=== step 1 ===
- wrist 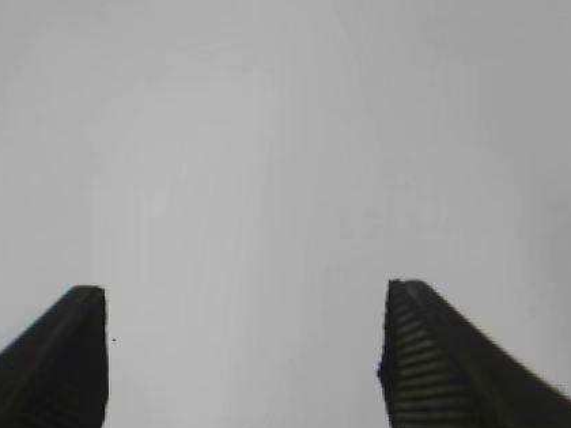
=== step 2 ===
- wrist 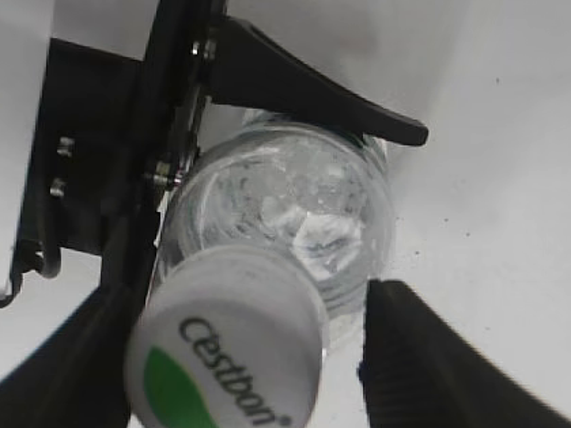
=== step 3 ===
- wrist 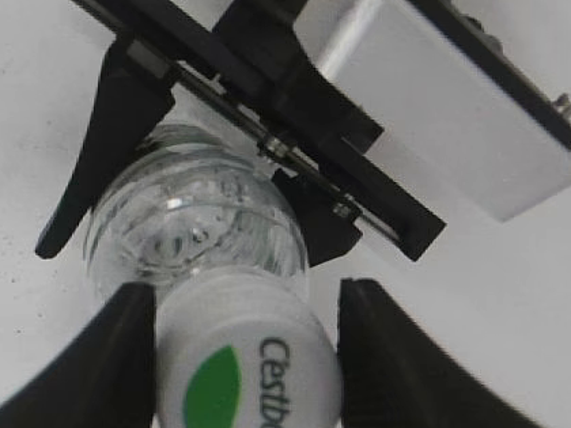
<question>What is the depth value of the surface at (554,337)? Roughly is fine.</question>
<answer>25 cm</answer>
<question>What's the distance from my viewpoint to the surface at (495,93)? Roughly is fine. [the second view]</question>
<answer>17 cm</answer>
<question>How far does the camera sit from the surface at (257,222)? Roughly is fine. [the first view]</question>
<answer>36 cm</answer>
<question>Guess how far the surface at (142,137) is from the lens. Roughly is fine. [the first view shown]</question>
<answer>39 cm</answer>
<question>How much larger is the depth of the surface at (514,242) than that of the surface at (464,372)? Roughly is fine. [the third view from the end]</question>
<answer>27 cm</answer>
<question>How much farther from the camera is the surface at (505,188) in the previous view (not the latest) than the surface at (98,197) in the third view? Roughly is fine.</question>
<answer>4 cm</answer>
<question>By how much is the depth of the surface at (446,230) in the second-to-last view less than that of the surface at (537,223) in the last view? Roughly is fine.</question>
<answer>5 cm</answer>
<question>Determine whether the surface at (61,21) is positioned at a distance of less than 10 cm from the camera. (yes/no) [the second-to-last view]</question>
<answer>no</answer>
